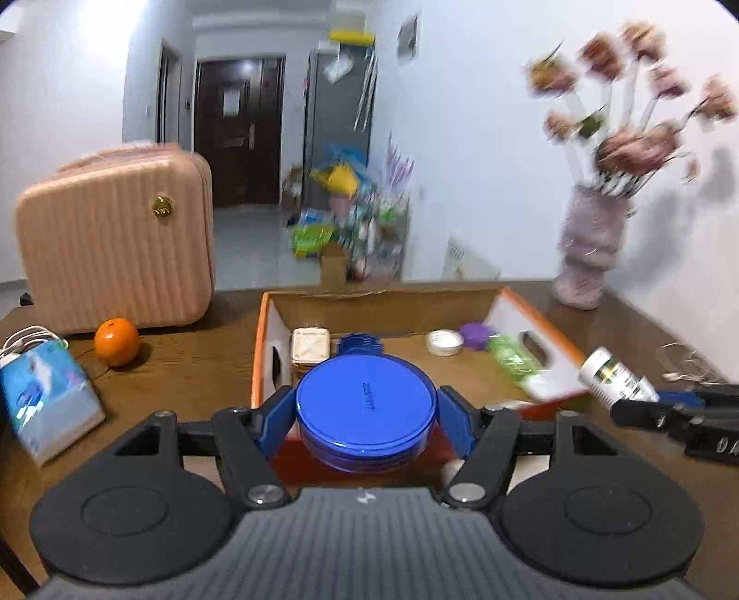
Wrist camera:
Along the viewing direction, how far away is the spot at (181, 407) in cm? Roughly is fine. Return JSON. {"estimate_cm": 32}
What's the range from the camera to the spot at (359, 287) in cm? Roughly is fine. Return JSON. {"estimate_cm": 61}
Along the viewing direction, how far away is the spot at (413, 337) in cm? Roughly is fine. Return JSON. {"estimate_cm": 47}
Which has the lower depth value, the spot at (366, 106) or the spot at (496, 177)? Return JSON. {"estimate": "spot at (496, 177)"}
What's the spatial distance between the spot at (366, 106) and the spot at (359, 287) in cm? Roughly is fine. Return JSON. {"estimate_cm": 264}
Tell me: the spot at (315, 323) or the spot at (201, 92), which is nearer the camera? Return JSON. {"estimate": "spot at (315, 323)"}
